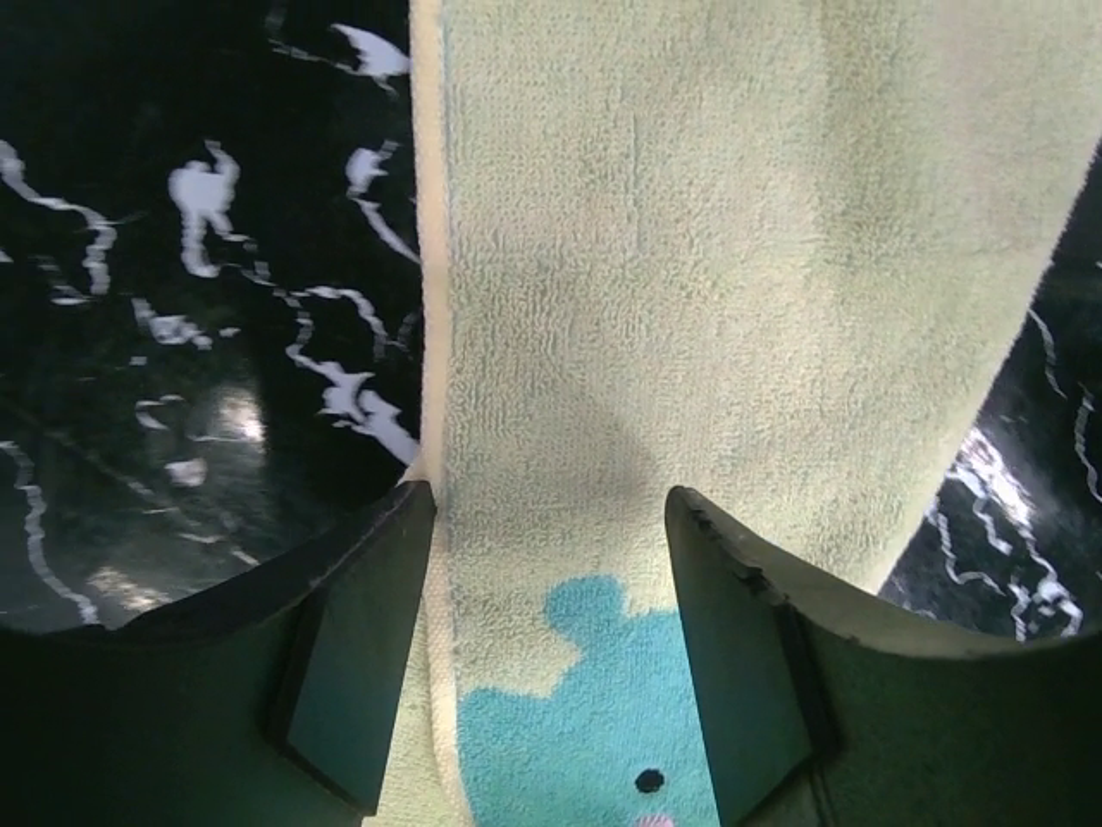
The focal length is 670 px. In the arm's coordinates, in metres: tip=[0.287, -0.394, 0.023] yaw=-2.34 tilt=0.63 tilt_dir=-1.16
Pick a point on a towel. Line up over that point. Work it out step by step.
Towel: pixel (736, 240)
Going straight down, the gripper lands at: (535, 492)
Offset right in the image ≈ 0.045 m
Offset up in the image ≈ 0.057 m
Image right, in the arm's axes = (cos(yaw), sin(yaw)) = (cos(-2.34), sin(-2.34)) = (-0.696, -0.718)
Image up, in the arm's axes = (-sin(yaw), cos(yaw)) = (0.718, -0.696)
Move = offset right × image right + offset up × image up = 0.045 × (-0.696, -0.718) + 0.057 × (0.718, -0.696) = (0.010, -0.072) m
Goal = tip + move = (0.287, -0.394) + (0.010, -0.072) = (0.297, -0.466) m
Distance to move = √(0.010² + (-0.072)²) = 0.073 m
Lined up already (within 0.02 m)? 0.073 ≥ 0.02, so no
